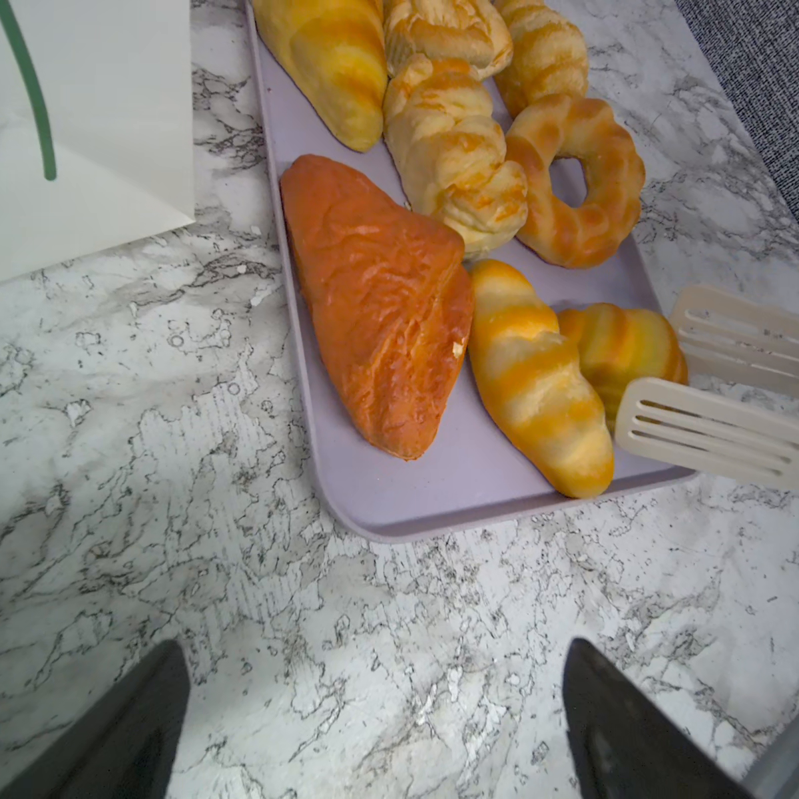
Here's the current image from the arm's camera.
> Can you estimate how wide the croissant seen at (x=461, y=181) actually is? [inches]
2.3 in.
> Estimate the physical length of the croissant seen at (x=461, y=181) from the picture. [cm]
11.0 cm.
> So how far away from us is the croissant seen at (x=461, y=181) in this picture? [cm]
24.3 cm.
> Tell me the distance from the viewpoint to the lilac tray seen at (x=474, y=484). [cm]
22.8 cm.
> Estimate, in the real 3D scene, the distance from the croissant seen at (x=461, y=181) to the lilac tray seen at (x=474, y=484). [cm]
15.2 cm.
